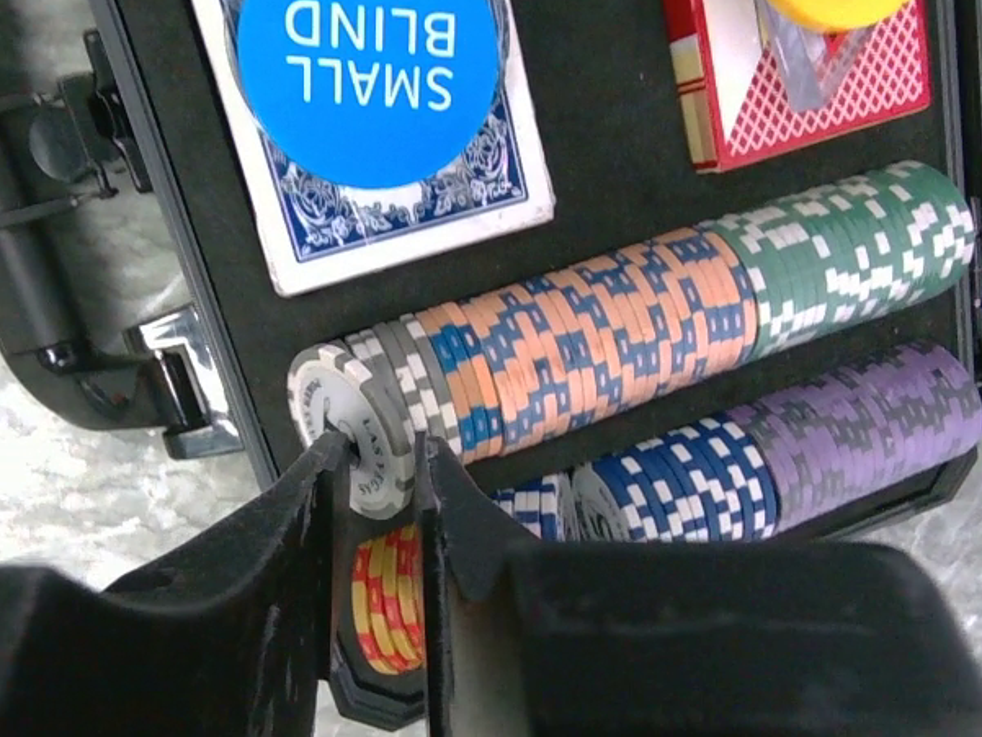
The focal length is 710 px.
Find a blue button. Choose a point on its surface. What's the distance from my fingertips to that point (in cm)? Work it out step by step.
Where the fingertips would meet: pixel (384, 450), depth ≈ 14.9 cm
Blue button: pixel (366, 46), depth ≈ 13.3 cm
Ahead = object depth − fingertip depth = 13.3 − 14.9 = -1.6 cm
Right of the fingertips ≈ -0.3 cm
Down from the fingertips ≈ -7.8 cm
Distance = √(ahead² + right² + down²) = √((-1.6)² + (-0.3)² + (-7.8)²) = 8.0 cm
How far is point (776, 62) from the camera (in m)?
0.17
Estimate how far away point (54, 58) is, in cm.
18.5
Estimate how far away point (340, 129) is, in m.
0.14
